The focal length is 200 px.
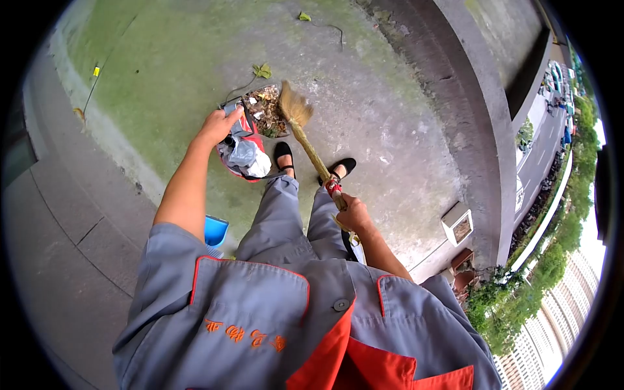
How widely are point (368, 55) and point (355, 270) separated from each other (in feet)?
3.46

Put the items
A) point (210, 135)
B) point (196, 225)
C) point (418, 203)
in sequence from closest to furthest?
point (196, 225) → point (210, 135) → point (418, 203)

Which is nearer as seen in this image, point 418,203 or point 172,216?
point 172,216

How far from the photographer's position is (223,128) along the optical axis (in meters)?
0.36

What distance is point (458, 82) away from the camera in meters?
0.70

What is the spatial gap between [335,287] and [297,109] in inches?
35.32

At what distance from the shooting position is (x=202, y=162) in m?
0.31

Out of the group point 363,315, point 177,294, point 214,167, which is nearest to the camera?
point 177,294

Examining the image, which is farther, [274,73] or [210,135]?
[274,73]

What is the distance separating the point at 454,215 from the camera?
129.9 cm

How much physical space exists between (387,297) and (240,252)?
0.37 meters

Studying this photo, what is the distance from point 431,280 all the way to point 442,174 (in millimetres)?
1253

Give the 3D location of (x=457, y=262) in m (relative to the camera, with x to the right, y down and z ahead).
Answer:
(1.801, 0.795, 1.771)

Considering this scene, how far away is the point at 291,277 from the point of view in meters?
0.21

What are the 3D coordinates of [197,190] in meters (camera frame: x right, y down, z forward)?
(-0.171, -0.008, 0.280)

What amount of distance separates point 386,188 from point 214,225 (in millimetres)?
1103

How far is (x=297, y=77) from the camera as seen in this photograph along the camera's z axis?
86.8cm

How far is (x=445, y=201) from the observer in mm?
1294

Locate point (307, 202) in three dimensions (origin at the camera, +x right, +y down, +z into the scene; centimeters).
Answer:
(0.6, 4.4, 116.2)

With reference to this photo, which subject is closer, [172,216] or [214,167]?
[172,216]

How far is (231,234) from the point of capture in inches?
46.78

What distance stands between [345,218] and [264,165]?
0.33 metres

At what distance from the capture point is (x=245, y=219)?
1191 mm
